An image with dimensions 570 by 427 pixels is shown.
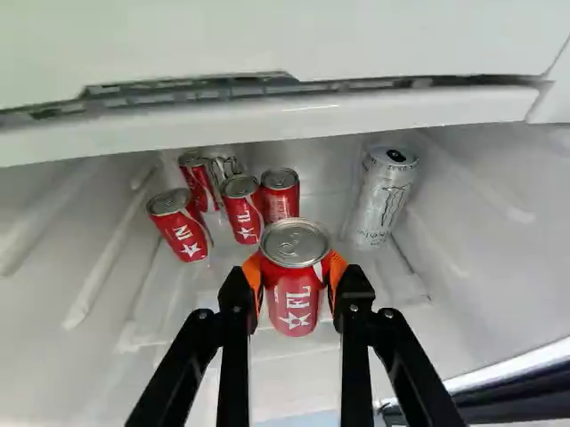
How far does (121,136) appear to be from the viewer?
0.121 meters

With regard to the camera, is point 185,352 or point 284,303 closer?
point 185,352

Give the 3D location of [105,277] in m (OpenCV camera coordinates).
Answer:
(-0.215, 0.063, 0.240)

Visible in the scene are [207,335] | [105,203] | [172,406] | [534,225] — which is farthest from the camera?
[105,203]

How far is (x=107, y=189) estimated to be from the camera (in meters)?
0.255

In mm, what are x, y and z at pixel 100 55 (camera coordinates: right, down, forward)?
(-114, -98, 120)

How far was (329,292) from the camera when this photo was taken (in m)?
0.161

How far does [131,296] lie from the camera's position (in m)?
0.275

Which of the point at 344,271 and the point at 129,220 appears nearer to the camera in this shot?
the point at 344,271

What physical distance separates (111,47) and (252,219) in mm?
211

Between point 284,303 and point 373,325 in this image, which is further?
point 284,303

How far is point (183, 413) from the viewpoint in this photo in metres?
0.094

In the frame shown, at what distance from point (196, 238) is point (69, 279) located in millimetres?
129

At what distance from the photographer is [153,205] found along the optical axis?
261mm

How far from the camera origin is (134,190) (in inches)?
11.90

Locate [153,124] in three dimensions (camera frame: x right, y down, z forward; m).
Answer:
(-0.080, -0.056, 0.120)

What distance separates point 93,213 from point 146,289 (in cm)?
12.2

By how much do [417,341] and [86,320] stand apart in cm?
29.1

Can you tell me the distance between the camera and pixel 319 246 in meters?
0.166

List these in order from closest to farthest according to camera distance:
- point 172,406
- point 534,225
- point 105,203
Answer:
point 172,406 → point 534,225 → point 105,203

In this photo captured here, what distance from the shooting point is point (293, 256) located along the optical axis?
0.161 metres

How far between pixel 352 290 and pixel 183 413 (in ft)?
0.353

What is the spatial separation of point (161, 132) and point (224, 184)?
17.1 centimetres
